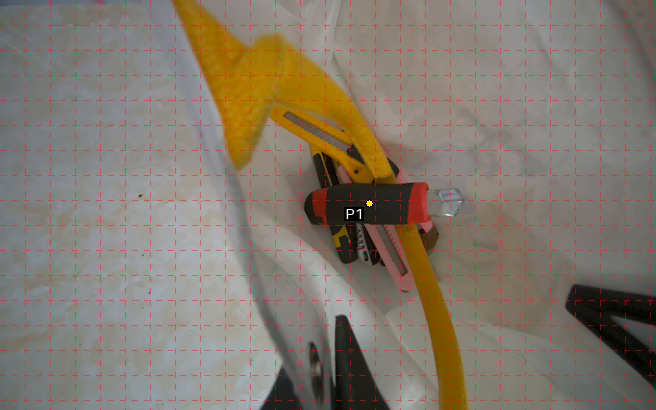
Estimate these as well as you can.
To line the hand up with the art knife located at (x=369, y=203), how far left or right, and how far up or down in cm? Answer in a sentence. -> That's 3.0 cm to the right and 1.6 cm up.
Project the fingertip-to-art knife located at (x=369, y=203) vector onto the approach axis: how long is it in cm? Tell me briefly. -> About 7.5 cm.
